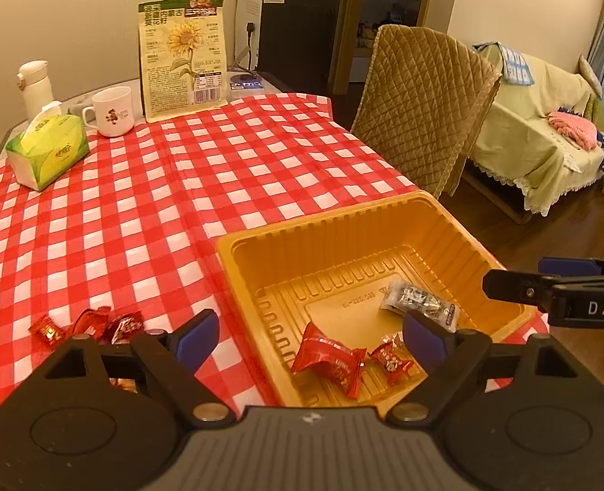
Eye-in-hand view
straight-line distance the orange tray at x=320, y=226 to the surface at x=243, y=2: 113.1 cm
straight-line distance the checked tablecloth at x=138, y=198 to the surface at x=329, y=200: 28.5 cm
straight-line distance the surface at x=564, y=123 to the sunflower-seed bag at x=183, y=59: 286.7 cm
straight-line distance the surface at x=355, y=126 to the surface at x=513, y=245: 121.5 cm
